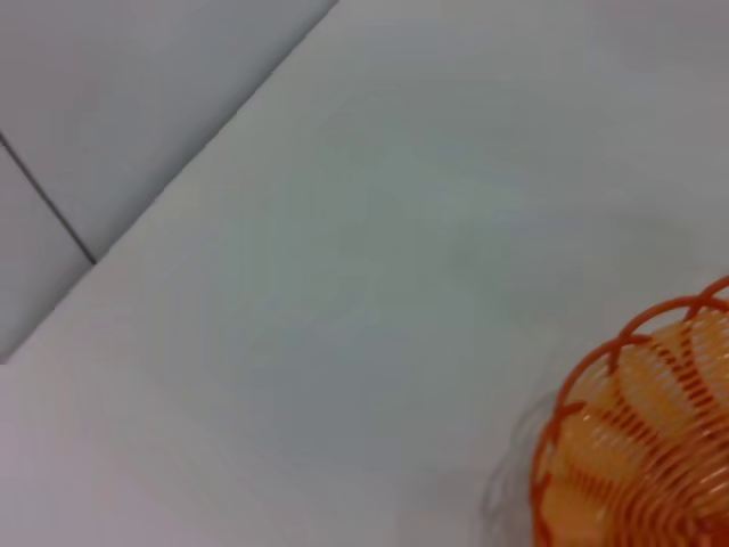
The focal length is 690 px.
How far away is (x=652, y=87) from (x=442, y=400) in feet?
0.70

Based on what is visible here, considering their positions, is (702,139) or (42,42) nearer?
(42,42)

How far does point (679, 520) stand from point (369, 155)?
0.23m

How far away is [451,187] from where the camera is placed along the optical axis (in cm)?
34.8

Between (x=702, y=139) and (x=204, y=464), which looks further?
(x=702, y=139)

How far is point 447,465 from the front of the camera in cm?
26.5

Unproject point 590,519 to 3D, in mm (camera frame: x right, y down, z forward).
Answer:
(76, 79, 229)

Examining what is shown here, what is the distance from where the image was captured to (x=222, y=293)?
1.077ft

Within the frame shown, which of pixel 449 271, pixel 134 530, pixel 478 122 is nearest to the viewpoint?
pixel 134 530

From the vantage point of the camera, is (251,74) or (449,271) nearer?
(449,271)

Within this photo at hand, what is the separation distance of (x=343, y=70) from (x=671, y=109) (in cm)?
18.3

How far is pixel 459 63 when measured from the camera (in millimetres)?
405

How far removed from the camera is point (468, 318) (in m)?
0.30

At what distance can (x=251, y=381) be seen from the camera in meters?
0.30

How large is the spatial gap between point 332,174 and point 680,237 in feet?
0.56

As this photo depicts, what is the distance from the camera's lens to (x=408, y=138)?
14.73 inches

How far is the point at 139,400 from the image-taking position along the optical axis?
0.984ft

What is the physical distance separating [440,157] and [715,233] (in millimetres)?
133

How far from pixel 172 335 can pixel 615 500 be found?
19.6 centimetres

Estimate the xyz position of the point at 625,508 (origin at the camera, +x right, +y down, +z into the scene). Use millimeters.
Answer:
(89, 77, 231)

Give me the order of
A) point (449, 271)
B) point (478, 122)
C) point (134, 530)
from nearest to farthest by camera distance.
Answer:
point (134, 530)
point (449, 271)
point (478, 122)

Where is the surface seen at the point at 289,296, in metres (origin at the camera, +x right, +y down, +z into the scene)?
(-0.031, 0.010, 0.322)

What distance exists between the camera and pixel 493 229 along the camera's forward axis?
329 mm
